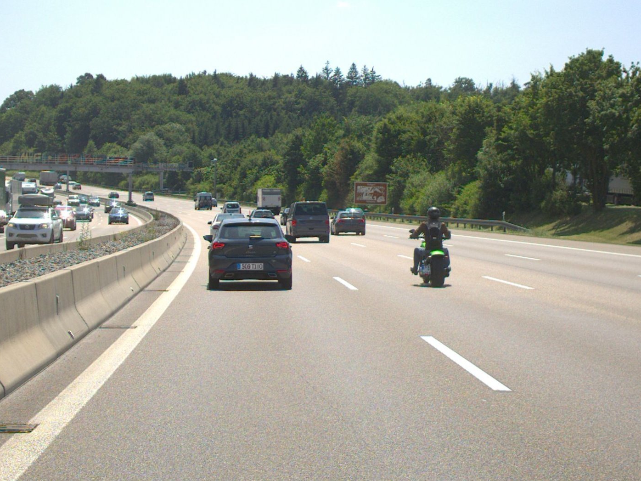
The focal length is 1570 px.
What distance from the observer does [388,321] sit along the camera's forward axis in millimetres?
22377

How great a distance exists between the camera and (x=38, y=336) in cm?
1525

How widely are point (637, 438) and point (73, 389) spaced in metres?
5.22

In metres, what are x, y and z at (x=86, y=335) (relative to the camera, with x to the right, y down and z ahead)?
(-2.66, 1.07, 17.79)

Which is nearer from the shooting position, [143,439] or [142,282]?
[143,439]

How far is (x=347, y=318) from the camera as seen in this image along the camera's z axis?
23.1 metres

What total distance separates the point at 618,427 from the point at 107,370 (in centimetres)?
580

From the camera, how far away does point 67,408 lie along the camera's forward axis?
12426mm

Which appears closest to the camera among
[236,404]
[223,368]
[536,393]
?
[236,404]

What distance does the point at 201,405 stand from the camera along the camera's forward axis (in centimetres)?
1261

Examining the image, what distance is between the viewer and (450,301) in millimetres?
27026

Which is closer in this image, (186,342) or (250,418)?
(250,418)

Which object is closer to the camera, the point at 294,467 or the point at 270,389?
the point at 294,467

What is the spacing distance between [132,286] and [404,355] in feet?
33.5

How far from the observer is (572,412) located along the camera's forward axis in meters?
12.3

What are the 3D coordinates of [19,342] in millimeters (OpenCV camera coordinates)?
(-2738, 924, 14255)

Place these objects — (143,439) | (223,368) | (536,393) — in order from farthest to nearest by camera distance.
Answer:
(223,368)
(536,393)
(143,439)

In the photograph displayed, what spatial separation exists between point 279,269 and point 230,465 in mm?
19877

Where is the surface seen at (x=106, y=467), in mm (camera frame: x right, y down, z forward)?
(-1305, 1378, 9576)

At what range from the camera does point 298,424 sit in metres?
11.6

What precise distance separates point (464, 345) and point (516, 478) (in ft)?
30.2

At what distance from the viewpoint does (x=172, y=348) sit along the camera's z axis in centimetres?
1799

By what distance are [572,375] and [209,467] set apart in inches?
255
